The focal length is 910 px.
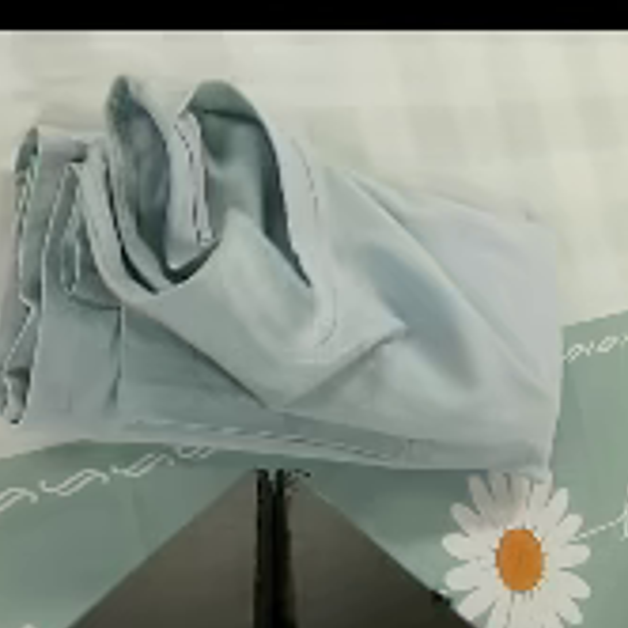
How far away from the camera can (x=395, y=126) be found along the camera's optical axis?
0.56 m

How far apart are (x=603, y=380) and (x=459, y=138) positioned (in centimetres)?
18.9

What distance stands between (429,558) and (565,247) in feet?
0.77

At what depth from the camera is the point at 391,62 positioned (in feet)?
1.88

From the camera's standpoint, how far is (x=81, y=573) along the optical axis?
16.13 inches

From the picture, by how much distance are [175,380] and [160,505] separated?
0.06 m

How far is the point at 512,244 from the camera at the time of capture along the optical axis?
0.55m

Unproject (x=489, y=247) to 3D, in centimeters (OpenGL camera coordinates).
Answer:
(10.2, 3.8, -53.4)

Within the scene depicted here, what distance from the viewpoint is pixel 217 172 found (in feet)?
1.35

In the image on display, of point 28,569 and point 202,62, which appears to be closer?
point 28,569

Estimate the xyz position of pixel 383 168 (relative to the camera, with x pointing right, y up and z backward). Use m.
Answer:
(0.042, 0.087, -0.553)

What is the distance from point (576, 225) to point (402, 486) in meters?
0.23

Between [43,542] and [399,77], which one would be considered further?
[399,77]

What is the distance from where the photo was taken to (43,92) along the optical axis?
44.9 centimetres

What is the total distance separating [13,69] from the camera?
0.44 meters

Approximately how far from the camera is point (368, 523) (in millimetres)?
497

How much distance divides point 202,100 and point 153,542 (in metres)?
0.21

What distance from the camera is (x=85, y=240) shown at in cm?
39.5

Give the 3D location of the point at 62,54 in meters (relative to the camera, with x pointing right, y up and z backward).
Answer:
(-0.126, 0.130, -0.458)

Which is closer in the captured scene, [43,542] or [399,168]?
[43,542]

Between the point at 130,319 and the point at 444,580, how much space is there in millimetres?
240
